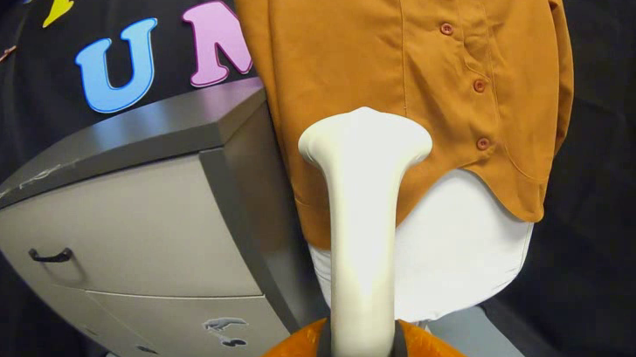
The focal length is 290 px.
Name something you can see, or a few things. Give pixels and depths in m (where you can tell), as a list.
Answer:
- white garment steamer (362,226): 0.131 m
- brown buttoned shirt (403,42): 0.273 m
- dark handle (51,256)
- white panel (463,251): 0.363 m
- grey filing cabinet (149,226): 0.221 m

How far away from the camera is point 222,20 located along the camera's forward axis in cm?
70.0

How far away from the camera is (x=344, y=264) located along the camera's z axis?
0.125 meters

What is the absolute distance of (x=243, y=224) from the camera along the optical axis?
0.724 ft

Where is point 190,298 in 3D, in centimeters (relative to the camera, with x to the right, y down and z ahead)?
(-15.6, 15.3, 28.4)

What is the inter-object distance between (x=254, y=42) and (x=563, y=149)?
792mm

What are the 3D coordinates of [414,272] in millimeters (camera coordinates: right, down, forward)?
(139, 158, 380)

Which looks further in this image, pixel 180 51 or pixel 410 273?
pixel 180 51

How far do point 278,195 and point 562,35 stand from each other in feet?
1.529

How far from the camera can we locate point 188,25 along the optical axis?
0.682m

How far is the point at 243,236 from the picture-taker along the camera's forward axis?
228 millimetres

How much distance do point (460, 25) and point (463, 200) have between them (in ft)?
0.843

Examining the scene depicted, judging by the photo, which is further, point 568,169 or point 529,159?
point 568,169

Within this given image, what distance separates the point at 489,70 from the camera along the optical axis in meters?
0.279

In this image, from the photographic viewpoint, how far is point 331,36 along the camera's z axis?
272mm

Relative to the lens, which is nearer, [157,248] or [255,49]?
[157,248]

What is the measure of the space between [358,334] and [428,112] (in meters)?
0.272

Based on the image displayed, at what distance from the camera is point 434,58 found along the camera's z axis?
0.904 ft
